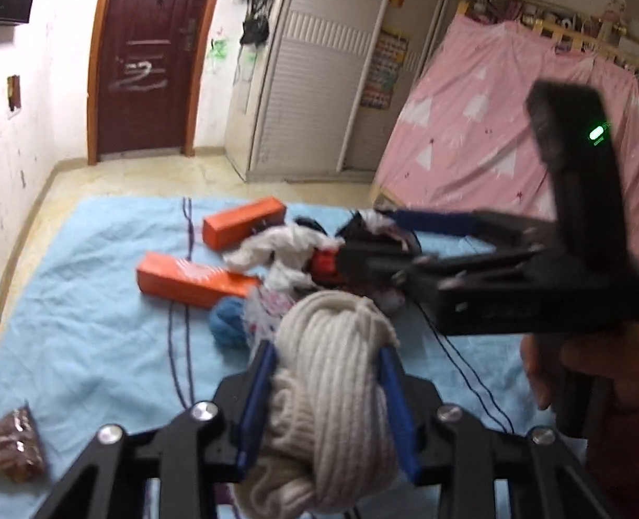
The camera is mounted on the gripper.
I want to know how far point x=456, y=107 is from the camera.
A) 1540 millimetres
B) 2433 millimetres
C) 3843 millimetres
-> A
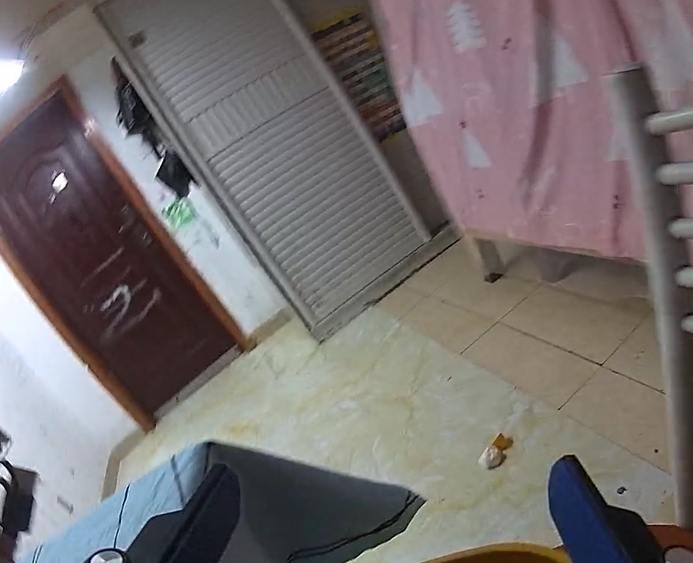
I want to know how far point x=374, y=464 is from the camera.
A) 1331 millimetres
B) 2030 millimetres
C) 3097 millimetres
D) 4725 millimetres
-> A
